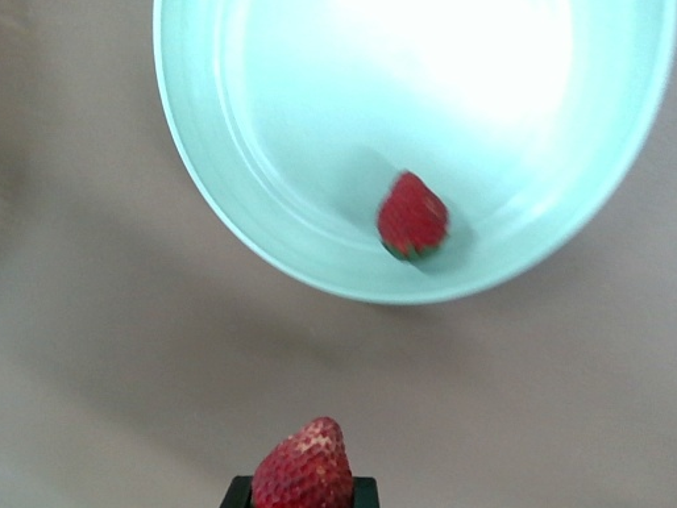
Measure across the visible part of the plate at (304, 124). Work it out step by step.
True size ≈ 18.7 cm
Edges: (177, 148), (639, 148)
Apparent size = 639 - 177 = 462 px
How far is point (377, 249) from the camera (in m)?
0.24
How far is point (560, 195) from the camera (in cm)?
21.3
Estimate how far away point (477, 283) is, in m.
0.23
